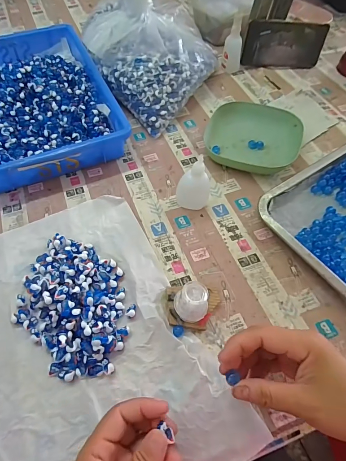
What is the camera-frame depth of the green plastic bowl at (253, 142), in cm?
48.7
